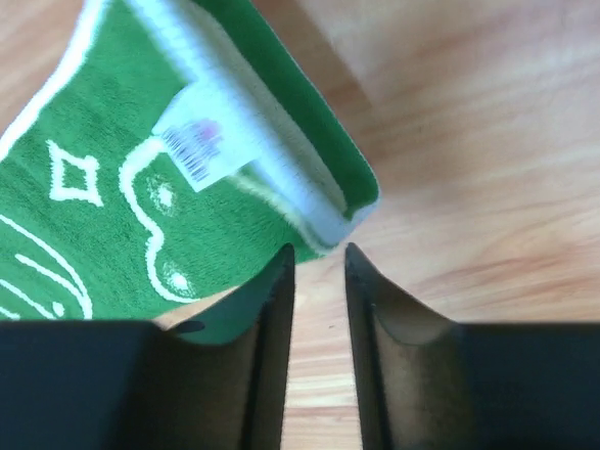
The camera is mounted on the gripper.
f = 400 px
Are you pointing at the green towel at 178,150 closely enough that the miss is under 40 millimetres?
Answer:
No.
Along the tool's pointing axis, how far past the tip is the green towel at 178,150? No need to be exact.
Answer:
24 millimetres ahead.
